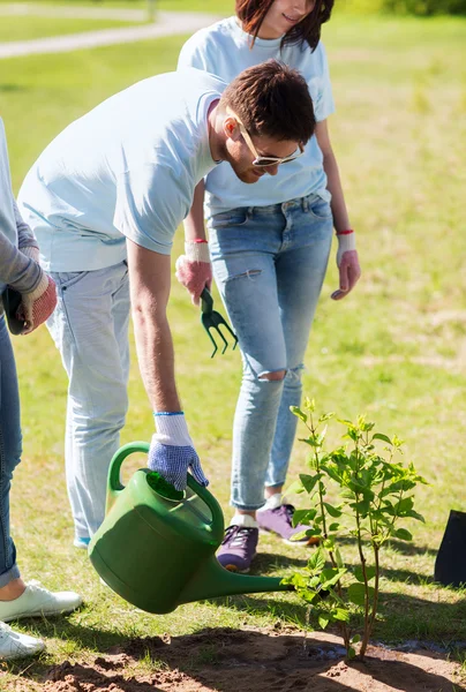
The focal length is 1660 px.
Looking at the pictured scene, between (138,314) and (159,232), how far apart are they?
253 mm

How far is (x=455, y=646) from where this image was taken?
516cm

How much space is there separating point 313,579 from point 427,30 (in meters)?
40.2

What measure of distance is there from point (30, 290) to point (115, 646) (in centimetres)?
125

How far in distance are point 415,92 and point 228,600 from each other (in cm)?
1821

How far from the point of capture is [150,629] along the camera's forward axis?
5281mm

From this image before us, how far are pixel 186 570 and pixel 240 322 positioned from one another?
1.48m

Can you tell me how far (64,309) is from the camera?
5.36 meters

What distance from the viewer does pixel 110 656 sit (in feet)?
16.4

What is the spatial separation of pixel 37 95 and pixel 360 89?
214 inches

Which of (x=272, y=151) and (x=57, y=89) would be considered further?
(x=57, y=89)

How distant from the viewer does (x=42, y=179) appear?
5.27m

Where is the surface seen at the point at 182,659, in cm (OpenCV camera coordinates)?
(-15, 94, 501)

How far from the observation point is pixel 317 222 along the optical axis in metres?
6.01

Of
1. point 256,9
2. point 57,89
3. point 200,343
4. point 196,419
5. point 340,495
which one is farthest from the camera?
point 57,89

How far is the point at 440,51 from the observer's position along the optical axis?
35247mm

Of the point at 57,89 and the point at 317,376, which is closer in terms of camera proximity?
the point at 317,376

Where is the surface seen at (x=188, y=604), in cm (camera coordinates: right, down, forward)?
(-15, 87, 556)

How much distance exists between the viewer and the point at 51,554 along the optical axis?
6255mm

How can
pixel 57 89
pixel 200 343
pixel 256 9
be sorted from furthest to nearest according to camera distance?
1. pixel 57 89
2. pixel 200 343
3. pixel 256 9

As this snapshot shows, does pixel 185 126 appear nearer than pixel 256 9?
Yes

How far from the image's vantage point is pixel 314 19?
571 cm

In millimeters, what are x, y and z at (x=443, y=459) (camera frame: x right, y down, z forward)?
(959, 518, 7588)
